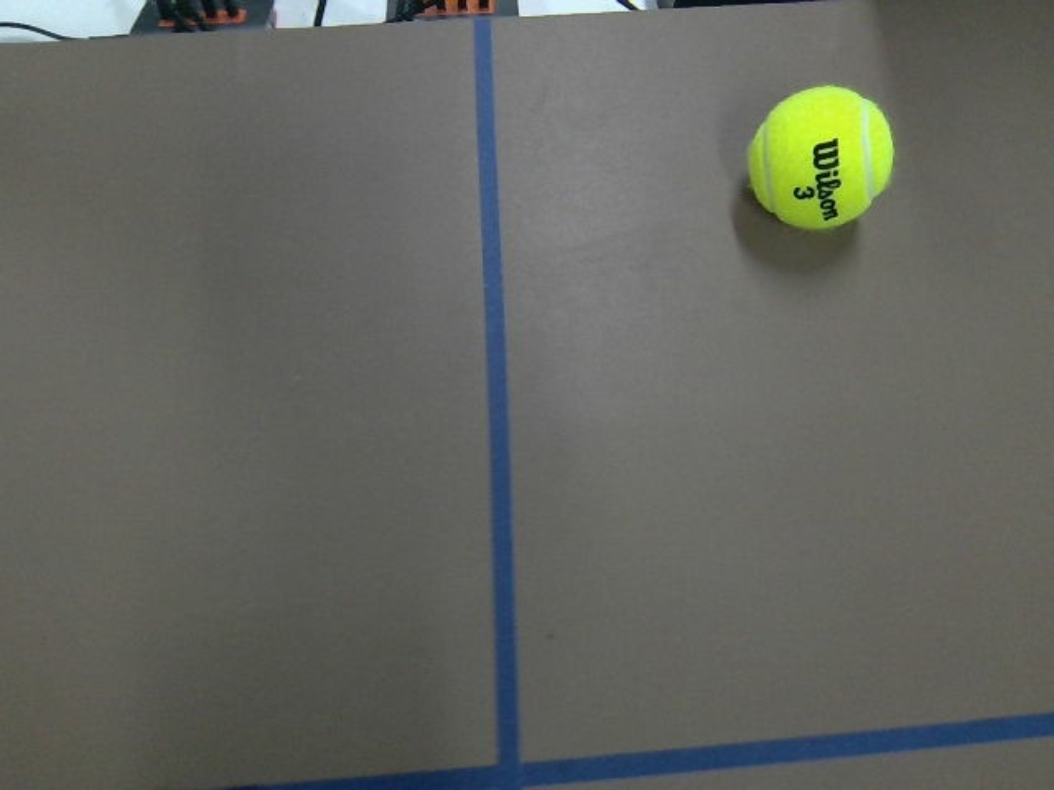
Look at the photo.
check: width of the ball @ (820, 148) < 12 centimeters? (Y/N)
Y

